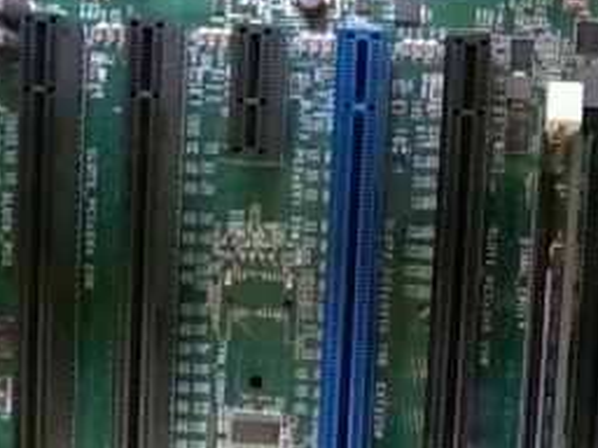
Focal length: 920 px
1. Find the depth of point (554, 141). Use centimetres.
In camera coordinates, point (554, 141) has a depth of 16.9 cm.
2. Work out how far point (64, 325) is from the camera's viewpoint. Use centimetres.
From the viewpoint of this photo, point (64, 325) is 19.4 cm away.
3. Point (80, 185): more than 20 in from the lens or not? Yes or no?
No.
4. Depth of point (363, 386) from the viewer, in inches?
Looking through the camera, point (363, 386) is about 7.0 in away.
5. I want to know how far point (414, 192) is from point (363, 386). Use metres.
The vector from point (414, 192) to point (363, 386) has a length of 0.040 m.
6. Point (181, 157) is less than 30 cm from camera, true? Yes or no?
Yes.
